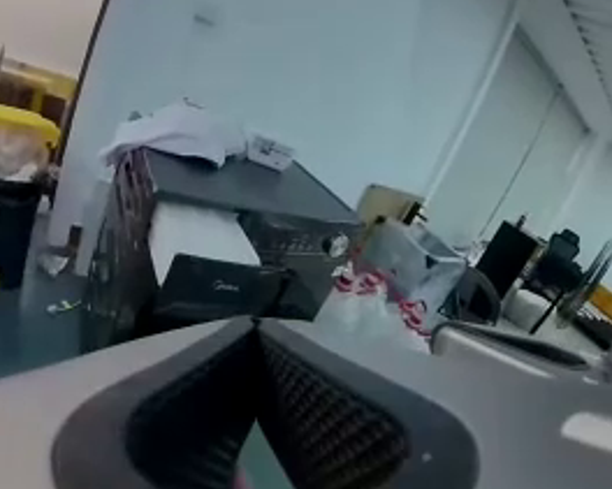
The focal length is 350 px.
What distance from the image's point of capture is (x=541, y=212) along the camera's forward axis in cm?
479.4

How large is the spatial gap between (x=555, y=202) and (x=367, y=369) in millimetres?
6278

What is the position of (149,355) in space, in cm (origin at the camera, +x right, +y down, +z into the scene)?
(-4.1, 3.2, 9.1)

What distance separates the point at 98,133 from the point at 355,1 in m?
1.279

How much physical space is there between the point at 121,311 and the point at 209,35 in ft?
3.460

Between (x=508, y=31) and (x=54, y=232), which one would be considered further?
(x=508, y=31)

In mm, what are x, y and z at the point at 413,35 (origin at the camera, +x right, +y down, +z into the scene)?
(619, -1089, 1655)

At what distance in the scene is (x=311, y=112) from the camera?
1.596 meters

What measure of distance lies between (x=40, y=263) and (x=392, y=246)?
6.319 feet

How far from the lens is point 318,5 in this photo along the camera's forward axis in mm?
1287

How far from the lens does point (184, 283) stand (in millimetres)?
515

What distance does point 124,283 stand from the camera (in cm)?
66.2

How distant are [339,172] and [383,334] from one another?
2.885 ft

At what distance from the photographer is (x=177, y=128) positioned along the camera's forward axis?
722 millimetres

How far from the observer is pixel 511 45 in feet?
7.871

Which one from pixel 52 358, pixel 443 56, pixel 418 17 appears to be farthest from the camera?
pixel 443 56

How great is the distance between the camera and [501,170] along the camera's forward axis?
3371 mm

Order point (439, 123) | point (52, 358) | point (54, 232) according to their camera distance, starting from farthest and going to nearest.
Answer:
point (439, 123)
point (54, 232)
point (52, 358)

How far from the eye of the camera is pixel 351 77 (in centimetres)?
159.6

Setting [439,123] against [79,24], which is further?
[439,123]

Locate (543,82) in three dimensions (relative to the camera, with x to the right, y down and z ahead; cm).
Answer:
(247.6, -149.7, 303.1)

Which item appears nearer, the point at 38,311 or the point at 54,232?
the point at 38,311

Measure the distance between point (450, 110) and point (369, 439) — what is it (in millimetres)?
2504
